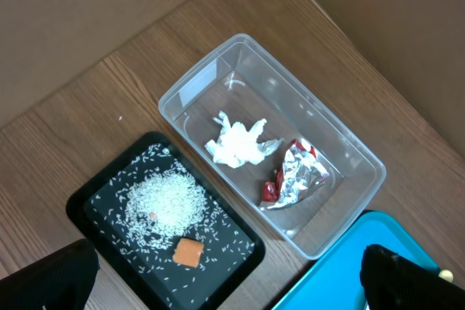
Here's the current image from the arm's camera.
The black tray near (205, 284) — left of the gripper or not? yes
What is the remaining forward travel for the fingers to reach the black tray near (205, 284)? 23.9 cm
